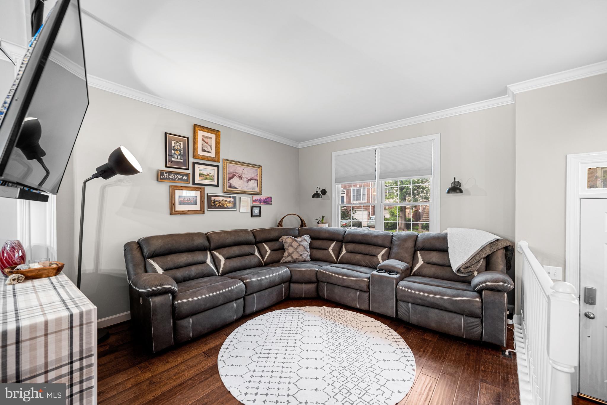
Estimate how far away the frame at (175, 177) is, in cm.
320.5
